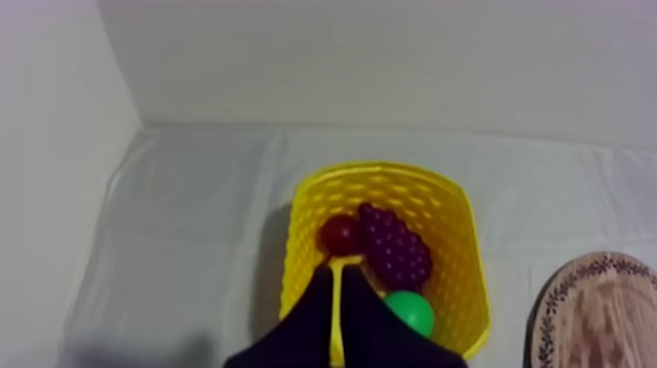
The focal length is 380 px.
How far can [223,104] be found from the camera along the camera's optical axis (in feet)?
2.057

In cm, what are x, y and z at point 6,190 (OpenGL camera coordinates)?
(-37.1, -0.4, -31.8)

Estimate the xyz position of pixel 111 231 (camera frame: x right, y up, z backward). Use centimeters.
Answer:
(-34.1, -7.0, -52.4)

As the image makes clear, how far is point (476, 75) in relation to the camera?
55.1 cm

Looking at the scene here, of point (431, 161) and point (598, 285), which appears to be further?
point (431, 161)

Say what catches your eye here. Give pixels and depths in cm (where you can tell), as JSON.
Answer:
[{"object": "green pear", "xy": [411, 311]}, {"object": "yellow basket", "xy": [455, 210], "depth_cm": 41.0}, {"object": "small red fruit", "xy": [339, 234], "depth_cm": 46.0}]

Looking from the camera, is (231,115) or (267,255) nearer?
(267,255)

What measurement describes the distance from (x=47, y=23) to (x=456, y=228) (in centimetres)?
57.3

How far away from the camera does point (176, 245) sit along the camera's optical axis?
0.506 m

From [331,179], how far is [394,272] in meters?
0.130

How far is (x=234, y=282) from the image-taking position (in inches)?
18.42

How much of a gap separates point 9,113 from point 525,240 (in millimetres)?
700

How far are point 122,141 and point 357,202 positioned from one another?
0.435 meters

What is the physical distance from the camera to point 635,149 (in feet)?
1.996

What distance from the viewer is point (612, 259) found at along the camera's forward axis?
455mm

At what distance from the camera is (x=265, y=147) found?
617 millimetres

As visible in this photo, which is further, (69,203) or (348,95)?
(348,95)

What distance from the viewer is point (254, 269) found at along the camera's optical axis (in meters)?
0.479
